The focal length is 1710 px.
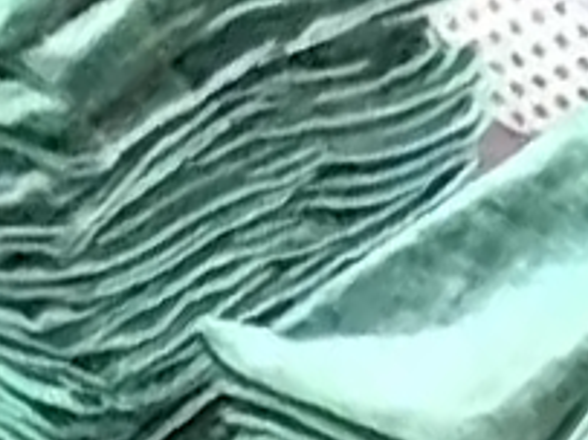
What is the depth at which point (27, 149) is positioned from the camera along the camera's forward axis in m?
0.423

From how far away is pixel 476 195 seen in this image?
0.485 m

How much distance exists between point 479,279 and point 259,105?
81 mm

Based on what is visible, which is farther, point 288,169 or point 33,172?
point 288,169

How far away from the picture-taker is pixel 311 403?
1.335 feet

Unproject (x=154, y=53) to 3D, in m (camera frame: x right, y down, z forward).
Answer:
(-0.035, -0.042, 0.436)

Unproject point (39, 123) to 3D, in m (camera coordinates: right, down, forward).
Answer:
(-0.061, -0.023, 0.418)

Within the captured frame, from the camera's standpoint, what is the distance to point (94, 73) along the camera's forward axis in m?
0.418

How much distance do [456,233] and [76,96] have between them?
117 mm

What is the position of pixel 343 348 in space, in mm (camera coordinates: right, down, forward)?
(13, 33, 438)

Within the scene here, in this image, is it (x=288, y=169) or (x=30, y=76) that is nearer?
(x=30, y=76)

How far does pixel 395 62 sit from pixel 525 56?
0.750ft

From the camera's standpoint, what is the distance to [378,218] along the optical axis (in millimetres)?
535

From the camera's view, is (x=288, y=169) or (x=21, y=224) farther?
(x=288, y=169)

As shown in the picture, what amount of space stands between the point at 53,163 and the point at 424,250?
4.16 inches

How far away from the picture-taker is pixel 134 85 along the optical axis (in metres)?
0.430

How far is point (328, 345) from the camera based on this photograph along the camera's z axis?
0.439 m

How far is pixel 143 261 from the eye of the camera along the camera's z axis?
463 millimetres

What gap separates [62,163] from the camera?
16.61 inches

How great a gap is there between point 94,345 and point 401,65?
0.435ft

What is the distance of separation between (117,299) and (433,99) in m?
0.133
